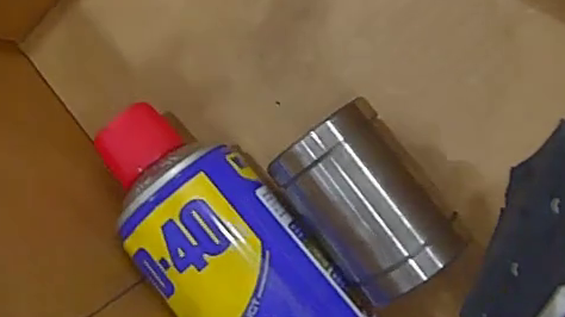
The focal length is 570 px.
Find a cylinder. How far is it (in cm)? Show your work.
Position in the image: (348, 181)
Edges: (311, 130), (421, 282)
Size in pixels = √((421 − 311)² + (282 − 130)²) = 188 px
Actual size ≈ 6.9 cm
Distance from the camera = focal length × actual size / size in pixels = 570 × 6.9 / 188 = 20.9 cm
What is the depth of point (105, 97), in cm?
29.9
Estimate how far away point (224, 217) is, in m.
0.221
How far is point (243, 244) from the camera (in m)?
0.219
